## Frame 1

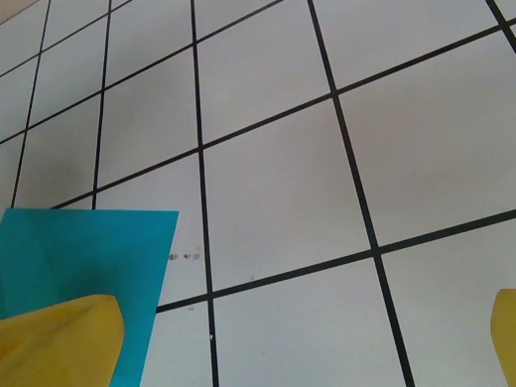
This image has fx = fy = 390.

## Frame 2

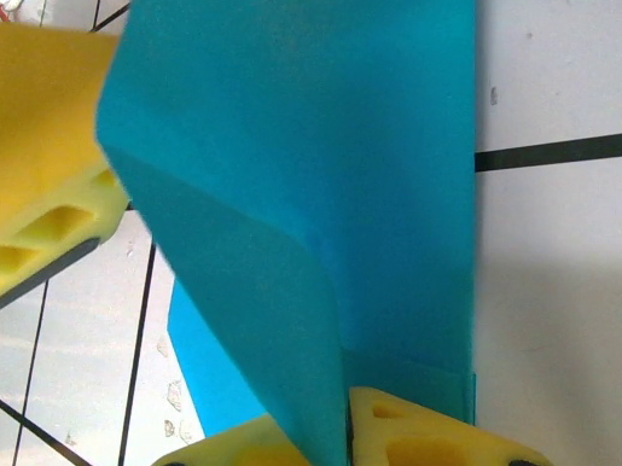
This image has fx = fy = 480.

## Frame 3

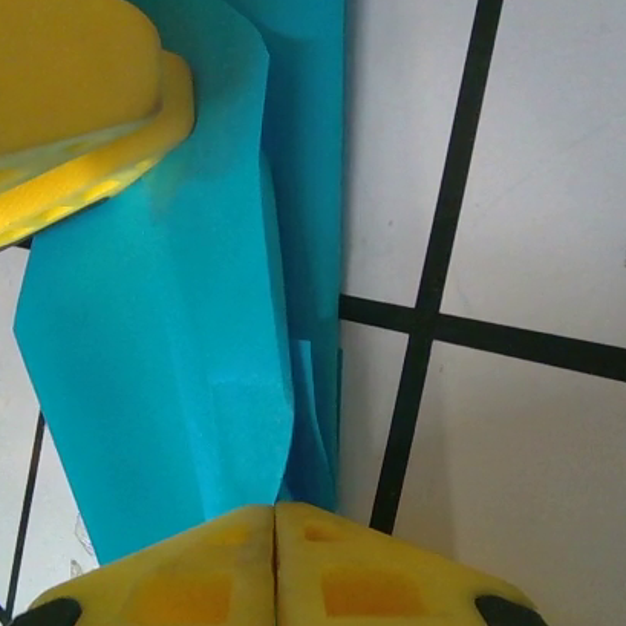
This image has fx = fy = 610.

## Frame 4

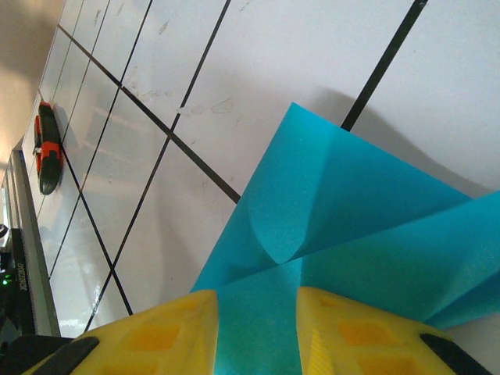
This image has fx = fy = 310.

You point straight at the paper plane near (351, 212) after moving 2.6cm right and 2.9cm up.
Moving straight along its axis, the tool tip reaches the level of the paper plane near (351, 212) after 0.6cm.
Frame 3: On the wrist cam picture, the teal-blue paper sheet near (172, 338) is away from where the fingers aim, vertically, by 1.5cm up.
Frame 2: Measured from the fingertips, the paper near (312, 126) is 6.3cm away.
